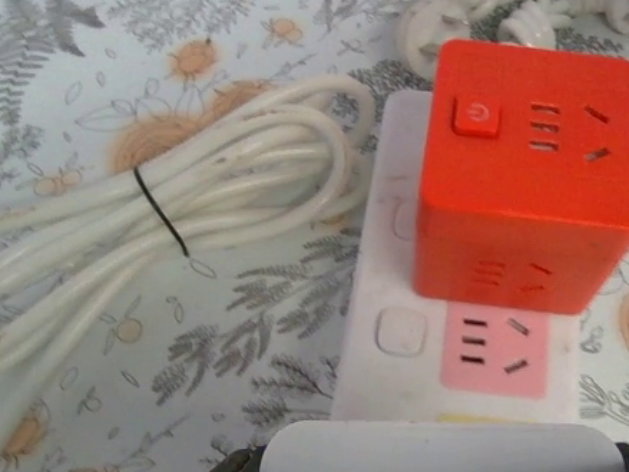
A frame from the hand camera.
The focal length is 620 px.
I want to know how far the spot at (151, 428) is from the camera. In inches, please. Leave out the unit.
9.0
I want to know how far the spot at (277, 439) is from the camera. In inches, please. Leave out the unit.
3.5
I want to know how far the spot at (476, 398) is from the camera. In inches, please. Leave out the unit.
7.4
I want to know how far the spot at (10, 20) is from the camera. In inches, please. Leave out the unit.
13.0
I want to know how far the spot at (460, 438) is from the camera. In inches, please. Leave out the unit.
3.3
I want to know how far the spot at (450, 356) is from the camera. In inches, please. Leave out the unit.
7.7
